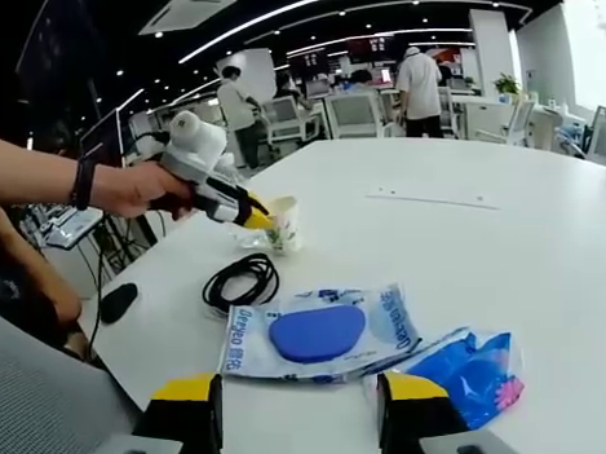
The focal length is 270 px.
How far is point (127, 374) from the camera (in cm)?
30.1
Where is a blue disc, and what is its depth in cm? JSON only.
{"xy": [319, 335], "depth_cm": 28.6}
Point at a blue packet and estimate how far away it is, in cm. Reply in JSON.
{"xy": [474, 374], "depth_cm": 18.5}
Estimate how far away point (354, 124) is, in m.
2.220
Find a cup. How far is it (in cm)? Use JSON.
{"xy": [284, 233], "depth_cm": 42.5}
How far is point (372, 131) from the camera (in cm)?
215.0
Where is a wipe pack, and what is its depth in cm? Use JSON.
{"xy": [388, 342], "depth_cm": 25.7}
